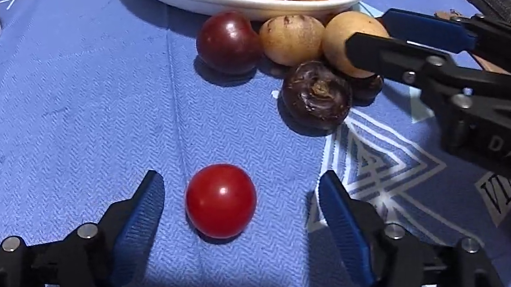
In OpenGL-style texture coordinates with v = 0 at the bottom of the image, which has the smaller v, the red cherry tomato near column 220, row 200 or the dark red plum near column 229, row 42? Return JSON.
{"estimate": "the red cherry tomato"}
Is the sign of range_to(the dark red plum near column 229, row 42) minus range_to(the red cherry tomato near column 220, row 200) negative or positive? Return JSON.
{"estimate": "positive"}
